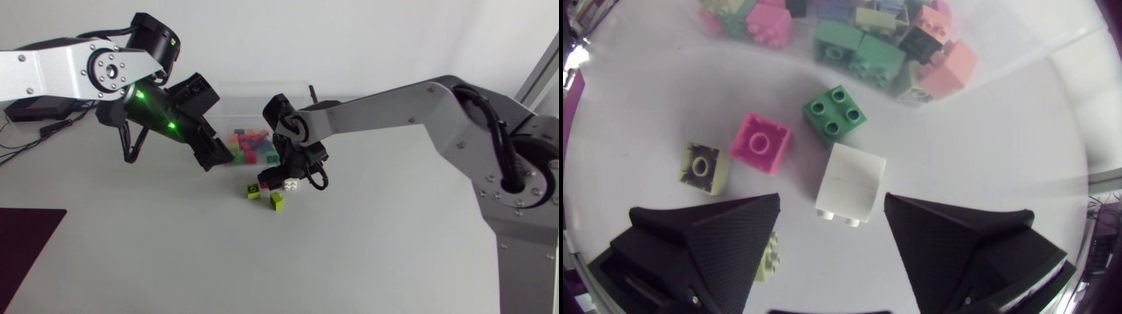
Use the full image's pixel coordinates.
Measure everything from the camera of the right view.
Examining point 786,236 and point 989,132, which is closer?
point 786,236

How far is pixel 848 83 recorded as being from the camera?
0.498ft

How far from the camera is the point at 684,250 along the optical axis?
1.29 inches

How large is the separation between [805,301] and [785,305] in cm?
1.6

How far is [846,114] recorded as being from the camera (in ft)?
0.406

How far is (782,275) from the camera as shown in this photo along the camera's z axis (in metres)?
0.121

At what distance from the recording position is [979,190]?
14.5 cm

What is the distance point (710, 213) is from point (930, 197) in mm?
147

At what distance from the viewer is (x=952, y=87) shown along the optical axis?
0.100m

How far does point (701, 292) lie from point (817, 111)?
0.374 feet

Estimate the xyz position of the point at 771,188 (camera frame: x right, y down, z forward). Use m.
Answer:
(-0.045, 0.030, 0.133)

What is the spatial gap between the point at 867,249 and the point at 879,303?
0.178 ft

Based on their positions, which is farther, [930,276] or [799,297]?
[799,297]

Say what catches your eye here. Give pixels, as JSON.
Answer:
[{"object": "lime brick", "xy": [766, 257]}]

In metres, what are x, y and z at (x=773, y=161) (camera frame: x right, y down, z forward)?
(-0.037, 0.009, 0.117)

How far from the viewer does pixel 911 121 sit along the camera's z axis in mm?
151

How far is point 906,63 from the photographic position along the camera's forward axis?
10.7 cm

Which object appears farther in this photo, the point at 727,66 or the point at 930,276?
the point at 727,66
